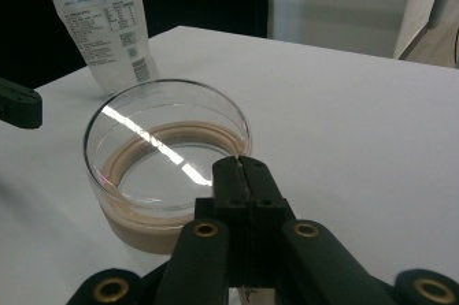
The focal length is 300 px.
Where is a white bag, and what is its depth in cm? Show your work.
Pixel: (104, 23)
Edge pixels: (78, 48), (146, 32)
Span in the image = √((146 - 78)² + (48 - 32)²) = 70 px
True span ≈ 8.9 cm
Depth = focal length · true span / span in the image = 300 · 8.9 / 70 = 38.1 cm
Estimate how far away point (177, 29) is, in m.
0.623
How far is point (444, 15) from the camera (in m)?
2.004
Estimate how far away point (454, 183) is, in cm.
23.6
